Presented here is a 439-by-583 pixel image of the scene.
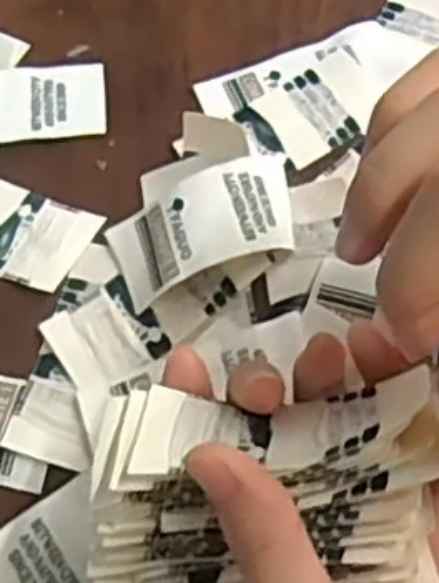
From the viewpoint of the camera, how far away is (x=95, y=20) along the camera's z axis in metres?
0.39

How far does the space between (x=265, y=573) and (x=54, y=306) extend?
0.464ft

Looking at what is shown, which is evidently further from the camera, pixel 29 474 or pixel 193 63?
pixel 193 63

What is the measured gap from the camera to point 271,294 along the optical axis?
13.19 inches

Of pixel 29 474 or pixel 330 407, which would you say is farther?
pixel 29 474

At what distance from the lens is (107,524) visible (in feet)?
0.82

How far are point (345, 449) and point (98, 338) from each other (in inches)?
4.79

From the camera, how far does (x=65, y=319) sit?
1.101 ft

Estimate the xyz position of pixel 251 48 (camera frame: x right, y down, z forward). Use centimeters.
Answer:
(1.3, -9.7, 37.4)

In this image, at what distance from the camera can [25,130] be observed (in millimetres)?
367

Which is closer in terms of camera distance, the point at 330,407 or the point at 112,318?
the point at 330,407

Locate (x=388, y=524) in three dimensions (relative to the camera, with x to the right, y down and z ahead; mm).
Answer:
(41, 56, 239)

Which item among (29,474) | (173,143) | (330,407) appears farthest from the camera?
(173,143)

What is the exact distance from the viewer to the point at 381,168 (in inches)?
8.29

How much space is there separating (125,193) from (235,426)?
126 mm

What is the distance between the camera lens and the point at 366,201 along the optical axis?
0.21 metres

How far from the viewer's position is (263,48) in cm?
37.3

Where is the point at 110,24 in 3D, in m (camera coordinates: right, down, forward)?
(-0.045, -0.111, 0.385)

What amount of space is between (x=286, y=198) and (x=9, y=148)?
112 millimetres

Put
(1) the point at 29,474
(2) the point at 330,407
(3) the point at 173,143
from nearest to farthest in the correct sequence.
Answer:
(2) the point at 330,407, (1) the point at 29,474, (3) the point at 173,143

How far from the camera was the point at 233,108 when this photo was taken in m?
0.36

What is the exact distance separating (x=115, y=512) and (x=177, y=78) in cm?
18.4

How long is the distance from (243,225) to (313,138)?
5.6 cm
